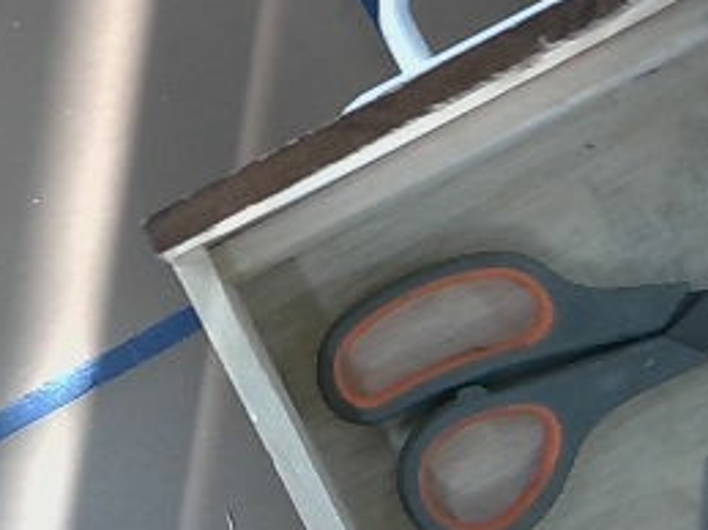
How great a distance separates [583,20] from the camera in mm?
301

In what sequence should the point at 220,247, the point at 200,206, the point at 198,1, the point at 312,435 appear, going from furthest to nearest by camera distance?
the point at 198,1 → the point at 312,435 → the point at 220,247 → the point at 200,206

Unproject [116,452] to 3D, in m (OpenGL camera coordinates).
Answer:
(-0.087, -0.069, -0.470)

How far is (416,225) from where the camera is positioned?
0.360 meters

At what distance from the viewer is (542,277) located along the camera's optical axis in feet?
1.166

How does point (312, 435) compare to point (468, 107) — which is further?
point (312, 435)

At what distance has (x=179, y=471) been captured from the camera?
472 mm

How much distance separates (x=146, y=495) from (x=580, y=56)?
0.792 feet

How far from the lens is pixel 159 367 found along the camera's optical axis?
46.8 centimetres

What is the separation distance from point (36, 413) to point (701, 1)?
271 millimetres

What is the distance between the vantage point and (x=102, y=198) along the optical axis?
461mm

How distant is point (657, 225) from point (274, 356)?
0.363 ft

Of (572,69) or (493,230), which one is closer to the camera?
(572,69)

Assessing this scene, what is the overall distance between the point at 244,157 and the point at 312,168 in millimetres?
167

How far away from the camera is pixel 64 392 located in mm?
467

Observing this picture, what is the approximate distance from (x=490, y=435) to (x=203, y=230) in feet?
0.339

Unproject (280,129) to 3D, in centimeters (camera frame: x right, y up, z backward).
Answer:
(-2.7, 4.9, -46.3)

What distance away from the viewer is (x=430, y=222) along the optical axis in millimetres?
360

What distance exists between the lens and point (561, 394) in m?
0.352

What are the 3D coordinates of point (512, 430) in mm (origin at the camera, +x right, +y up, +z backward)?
(42, -44, -356)

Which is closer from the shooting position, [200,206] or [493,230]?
[200,206]

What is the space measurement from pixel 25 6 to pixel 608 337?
24.0 cm

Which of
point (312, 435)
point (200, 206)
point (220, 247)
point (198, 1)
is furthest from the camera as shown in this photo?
point (198, 1)
